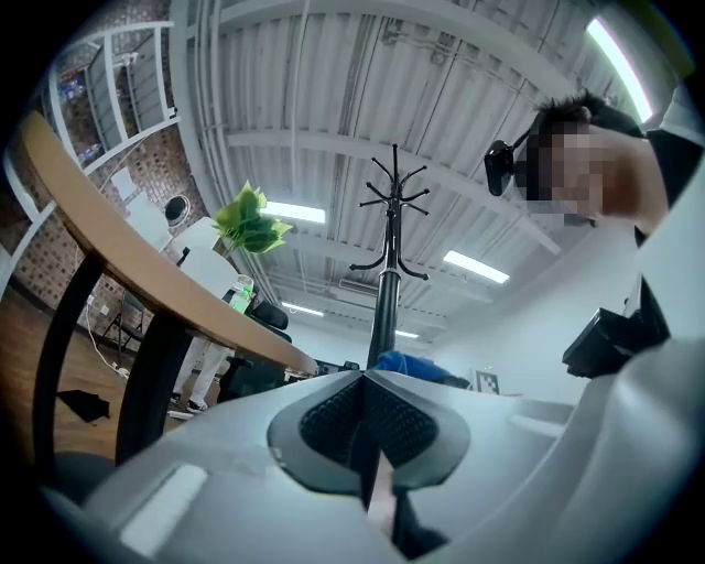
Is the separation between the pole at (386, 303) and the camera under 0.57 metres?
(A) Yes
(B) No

(A)

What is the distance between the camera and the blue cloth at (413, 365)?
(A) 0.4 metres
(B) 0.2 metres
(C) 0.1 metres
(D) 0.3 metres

(D)

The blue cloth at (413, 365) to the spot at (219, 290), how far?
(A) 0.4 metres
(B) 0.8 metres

(A)

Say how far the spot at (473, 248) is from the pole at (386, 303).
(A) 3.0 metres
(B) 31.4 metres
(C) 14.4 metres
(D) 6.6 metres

(A)

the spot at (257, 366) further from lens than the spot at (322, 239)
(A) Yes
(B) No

(B)

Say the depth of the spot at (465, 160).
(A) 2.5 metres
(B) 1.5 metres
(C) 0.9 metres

(B)

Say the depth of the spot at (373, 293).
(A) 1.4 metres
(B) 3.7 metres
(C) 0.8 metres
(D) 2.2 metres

(B)

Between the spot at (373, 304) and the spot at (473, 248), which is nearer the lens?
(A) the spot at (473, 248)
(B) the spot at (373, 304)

(A)

